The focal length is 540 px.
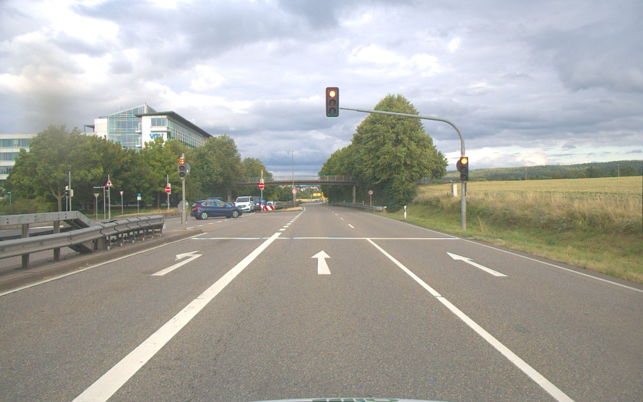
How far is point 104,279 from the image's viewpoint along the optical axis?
1026 cm

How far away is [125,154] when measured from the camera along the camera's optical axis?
76.2 metres

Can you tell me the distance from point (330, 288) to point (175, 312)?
2.81m

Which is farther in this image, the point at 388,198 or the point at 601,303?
the point at 388,198

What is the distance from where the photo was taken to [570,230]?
21.6m

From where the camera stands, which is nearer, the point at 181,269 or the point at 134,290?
the point at 134,290

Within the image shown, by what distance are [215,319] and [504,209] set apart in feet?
81.0

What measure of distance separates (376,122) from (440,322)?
58672 mm

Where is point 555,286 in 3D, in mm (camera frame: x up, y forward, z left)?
(-1489, 9494, -4022)

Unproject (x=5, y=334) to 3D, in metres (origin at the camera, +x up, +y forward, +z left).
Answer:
(-1.47, 6.11, 3.63)

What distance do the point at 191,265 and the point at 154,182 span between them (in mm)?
68544

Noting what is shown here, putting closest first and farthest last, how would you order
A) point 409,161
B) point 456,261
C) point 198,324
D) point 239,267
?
1. point 198,324
2. point 239,267
3. point 456,261
4. point 409,161

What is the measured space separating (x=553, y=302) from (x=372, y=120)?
57213 millimetres

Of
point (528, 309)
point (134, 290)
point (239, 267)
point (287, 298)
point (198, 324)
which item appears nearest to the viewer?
point (198, 324)

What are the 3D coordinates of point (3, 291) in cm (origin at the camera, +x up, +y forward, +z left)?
(-146, 880, 526)

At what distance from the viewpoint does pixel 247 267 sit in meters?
11.9

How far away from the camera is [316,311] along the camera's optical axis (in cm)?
729

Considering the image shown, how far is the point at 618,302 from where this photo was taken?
8055mm

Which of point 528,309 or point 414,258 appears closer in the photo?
point 528,309

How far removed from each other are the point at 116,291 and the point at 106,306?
125 centimetres

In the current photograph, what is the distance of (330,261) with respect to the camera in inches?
511

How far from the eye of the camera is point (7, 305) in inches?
311

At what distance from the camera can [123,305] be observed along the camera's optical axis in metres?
7.66
